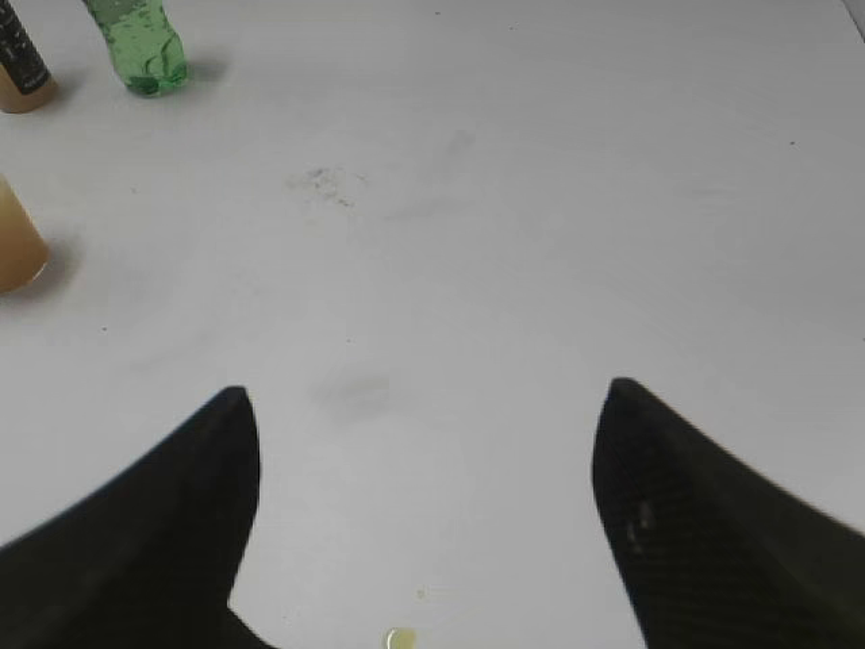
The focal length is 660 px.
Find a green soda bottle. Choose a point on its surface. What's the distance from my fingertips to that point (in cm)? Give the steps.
Where the fingertips would meet: pixel (429, 439), depth ≈ 12.1 cm
Green soda bottle: pixel (145, 46), depth ≈ 54.9 cm
Forward = object depth − fingertip depth = 54.9 − 12.1 = 42.8 cm
Right of the fingertips ≈ -23.7 cm
Down from the fingertips ≈ -23.3 cm
Distance = √(forward² + right² + down²) = √(42.8² + (-23.7)² + (-23.3)²) = 54.2 cm
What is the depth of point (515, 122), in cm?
52.0
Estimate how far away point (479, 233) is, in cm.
44.9
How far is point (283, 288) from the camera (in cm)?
43.0
